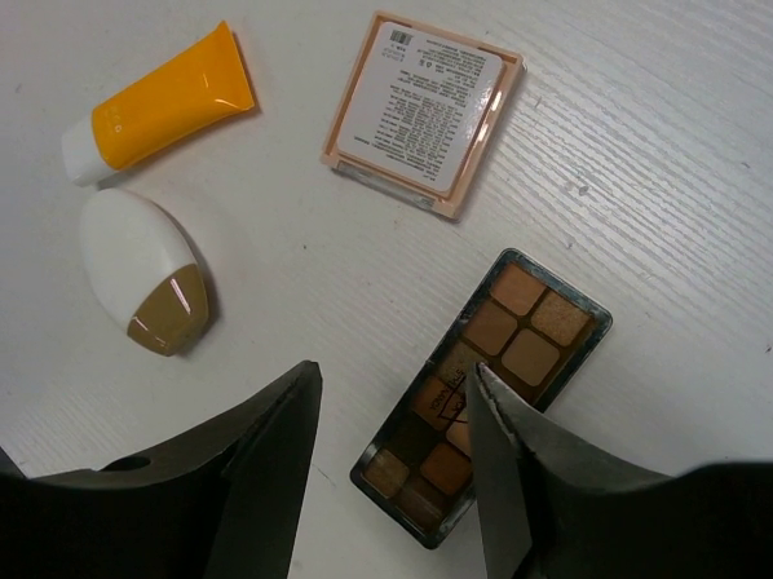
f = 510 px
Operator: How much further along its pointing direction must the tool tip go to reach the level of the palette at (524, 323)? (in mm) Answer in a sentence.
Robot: Along the gripper's pointing direction, the palette at (524, 323) lies ahead of the fingertips by 50 millimetres.
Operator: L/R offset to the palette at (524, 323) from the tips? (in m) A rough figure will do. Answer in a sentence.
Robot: The sideways correction needed to align the end effector with the palette at (524, 323) is 0.05 metres right.
